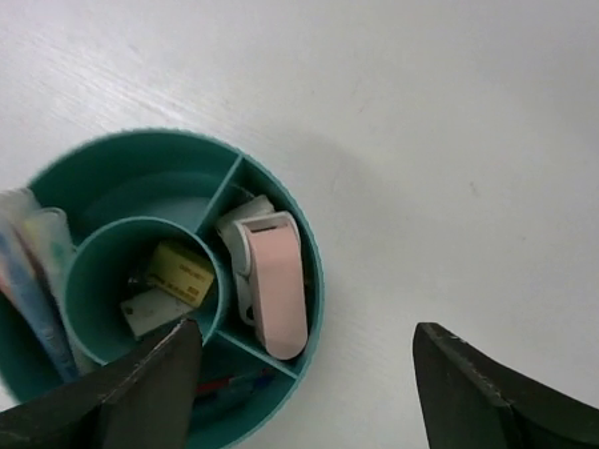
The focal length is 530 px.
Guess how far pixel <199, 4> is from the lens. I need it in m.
0.34
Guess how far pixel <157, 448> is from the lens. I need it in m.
0.11
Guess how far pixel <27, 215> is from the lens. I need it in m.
0.21
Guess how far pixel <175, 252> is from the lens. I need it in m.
0.26
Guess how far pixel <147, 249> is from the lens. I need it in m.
0.26
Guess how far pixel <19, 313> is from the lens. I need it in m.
0.24
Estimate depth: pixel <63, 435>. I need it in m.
0.07
